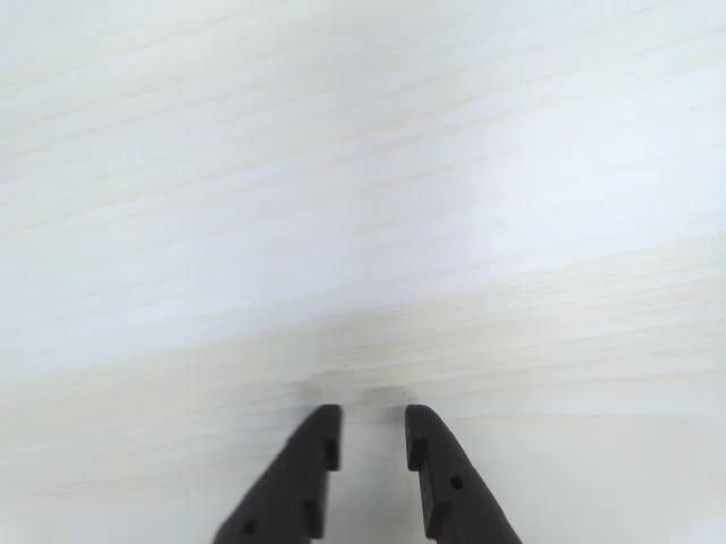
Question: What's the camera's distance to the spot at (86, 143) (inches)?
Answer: 5.4

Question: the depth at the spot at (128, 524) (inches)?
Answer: 5.6

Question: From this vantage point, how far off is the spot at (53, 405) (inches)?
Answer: 5.6

